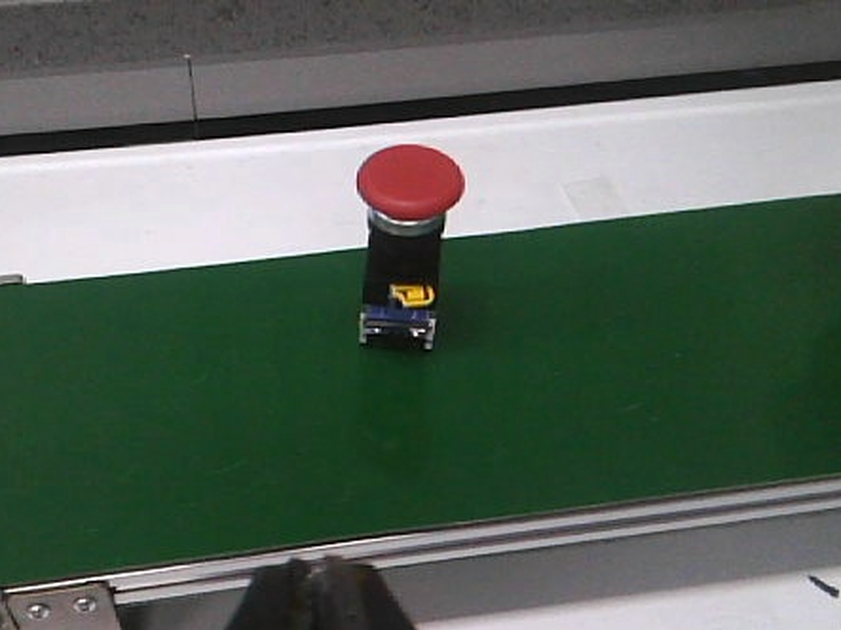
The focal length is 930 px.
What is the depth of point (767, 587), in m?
0.39
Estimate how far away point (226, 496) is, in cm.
33.6
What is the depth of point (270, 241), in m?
0.53
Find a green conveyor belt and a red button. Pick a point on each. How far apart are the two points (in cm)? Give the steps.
Green conveyor belt: at (18, 435), depth ≈ 35.5 cm
Red button: at (407, 181), depth ≈ 33.1 cm
Offset across the image ≈ 17.1 cm
Depth offset = 35.5 - 33.1 = 2.4 cm
Total distance = sqrt(offset across the image^2 + depth offset^2) = sqrt(17.1^2 + 2.4^2) = 17.3 cm
